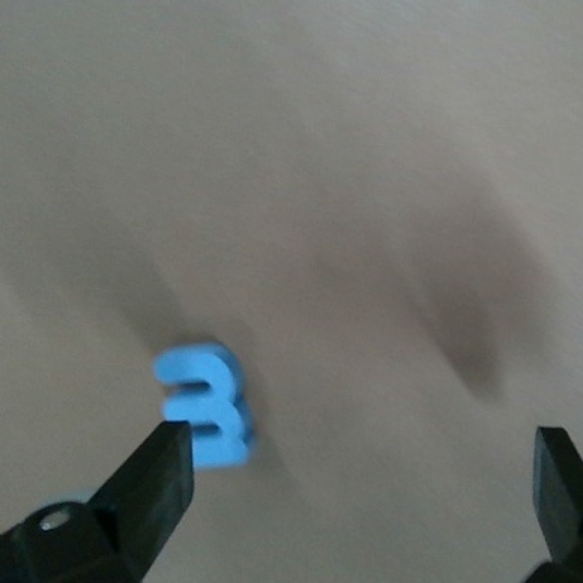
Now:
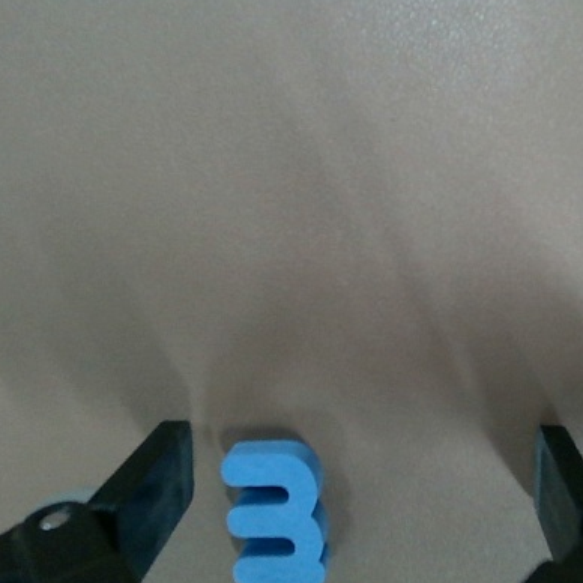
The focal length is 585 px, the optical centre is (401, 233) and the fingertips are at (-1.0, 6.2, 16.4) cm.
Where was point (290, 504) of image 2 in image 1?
[215, 396]
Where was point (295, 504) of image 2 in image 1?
[219, 396]
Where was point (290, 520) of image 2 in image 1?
[215, 409]
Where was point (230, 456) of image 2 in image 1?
[161, 358]
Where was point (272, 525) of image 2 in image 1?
[200, 413]
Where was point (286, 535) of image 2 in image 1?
[212, 420]
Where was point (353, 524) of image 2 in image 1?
[271, 410]
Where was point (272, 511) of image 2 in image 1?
[200, 402]
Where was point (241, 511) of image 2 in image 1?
[174, 402]
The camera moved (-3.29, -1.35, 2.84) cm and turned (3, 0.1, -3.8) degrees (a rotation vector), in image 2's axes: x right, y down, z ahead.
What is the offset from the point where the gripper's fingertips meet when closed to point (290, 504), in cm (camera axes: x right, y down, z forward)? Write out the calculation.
Same point in image 1: (215, 396)
Lens distortion: small
Without the rotation = (215, 396) rotated by (-3, -0.1, 3.8) degrees = (199, 417)
Disparity in x = 199 - 290 = -91 px
Pixels from centre = 199 - 401 = -202 px
Depth = (focal length * move right - pixels from centre * move ahead) / disparity = (585 * (-3.29) - (-202) * 2.84) / (-91) = (-1924.65 - (-573.68)) / (-91) = -1350.97 / (-91) = 14.8 cm
Right of the camera = (x - centre x) * depth / focal length = (290 - 401) * 14.8 / 585 = -2.8 cm
Down from the camera = (y - centre y) * depth / focal length = (504 - 233) * 14.8 / 585 = 6.9 cm
From the fingertips = (right, down, depth) - fingertips = (-2.8, 6.9, 14.8) - (-1.0, 6.2, 16.4) = (-1.8, 0.7, -1.6) cm
Between the fingers? yes
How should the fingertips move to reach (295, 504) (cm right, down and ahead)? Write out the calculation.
Same point in image 1: (219, 396)
Lens distortion: small
Without the rotation = (219, 396) rotated by (-3, -0.1, 3.8) degrees = (203, 417)
Disparity in x = 203 - 295 = -92 px
Pixels from centre = 203 - 401 = -198 px
Depth = (focal length * move right - pixels from centre * move ahead) / disparity = (585 * (-3.29) - (-198) * 2.84) / (-92) = (-1924.65 - (-562.32)) / (-92) = -1362.33 / (-92) = 14.8 cm
Right of the camera = (x - centre x) * depth / focal length = (295 - 401) * 14.8 / 585 = -2.7 cm
Down from the camera = (y - centre y) * depth / focal length = (504 - 233) * 14.8 / 585 = 6.9 cm
From the fingertips = (right, down, depth) - fingertips = (-2.7, 6.9, 14.8) - (-1.0, 6.2, 16.4) = (-1.7, 0.7, -1.6) cm
Between the fingers? yes
